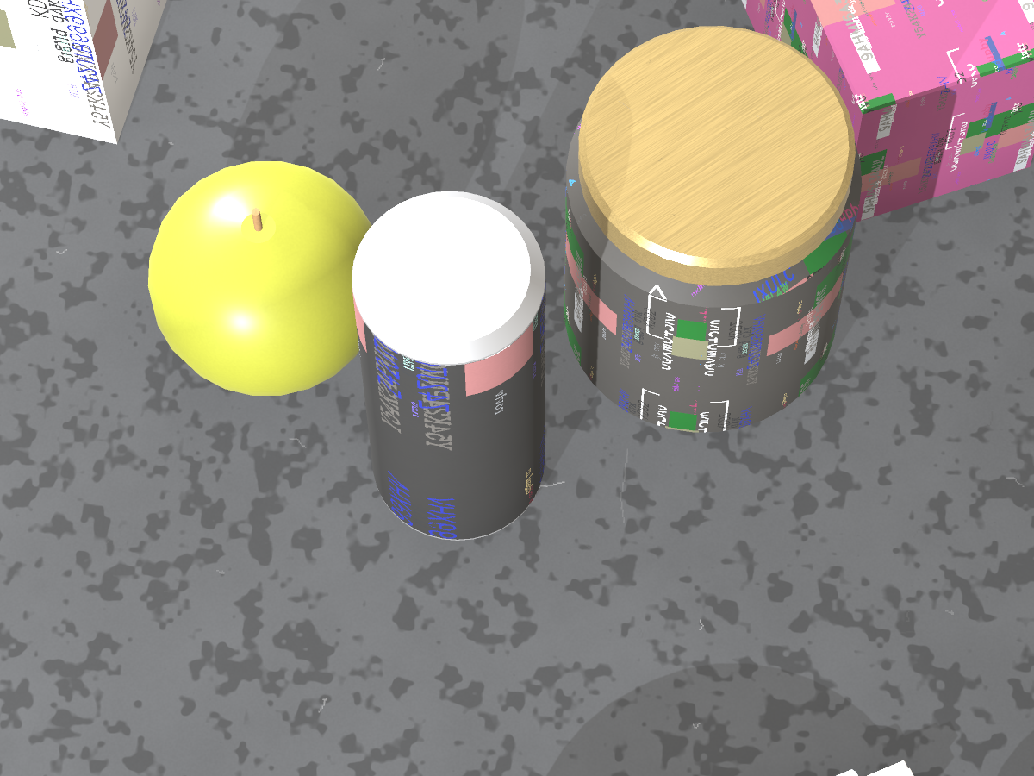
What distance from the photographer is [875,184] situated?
40.43 inches

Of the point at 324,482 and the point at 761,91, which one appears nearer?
the point at 761,91

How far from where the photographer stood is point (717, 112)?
0.94 meters

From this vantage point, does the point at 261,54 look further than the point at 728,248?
Yes

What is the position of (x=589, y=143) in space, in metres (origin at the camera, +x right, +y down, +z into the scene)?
(0.021, -0.070, 0.932)

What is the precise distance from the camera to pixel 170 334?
0.99 m

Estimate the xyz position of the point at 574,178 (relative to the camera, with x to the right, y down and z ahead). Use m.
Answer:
(0.017, -0.061, 0.947)

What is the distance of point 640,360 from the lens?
97.7 cm

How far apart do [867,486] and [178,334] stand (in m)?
0.22

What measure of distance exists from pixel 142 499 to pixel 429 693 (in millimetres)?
109

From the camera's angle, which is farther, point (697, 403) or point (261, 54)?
point (261, 54)

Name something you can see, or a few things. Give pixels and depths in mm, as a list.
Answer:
- can [453,362]: 884 mm

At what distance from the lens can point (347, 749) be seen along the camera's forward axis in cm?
97.5

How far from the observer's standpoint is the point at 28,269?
1043 mm

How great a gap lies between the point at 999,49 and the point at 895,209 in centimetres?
8.0

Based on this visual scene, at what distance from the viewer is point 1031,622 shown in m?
0.99

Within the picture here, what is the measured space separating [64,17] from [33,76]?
0.146ft

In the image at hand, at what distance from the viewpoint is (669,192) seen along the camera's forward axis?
0.93m
